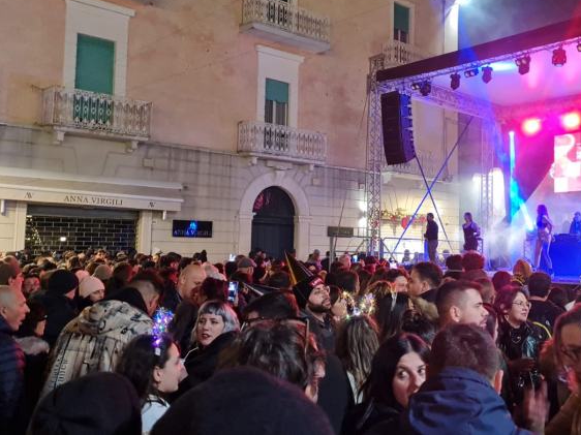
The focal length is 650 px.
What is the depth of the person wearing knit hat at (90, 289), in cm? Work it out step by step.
Edges: (91, 275), (91, 304)
Physical size ~ 26.6 cm
Size in the image = 304 - 275 = 29 px
Distance from the camera = focal length * physical size / size in the image = 650 * 26.6 / 29 = 596.2 cm
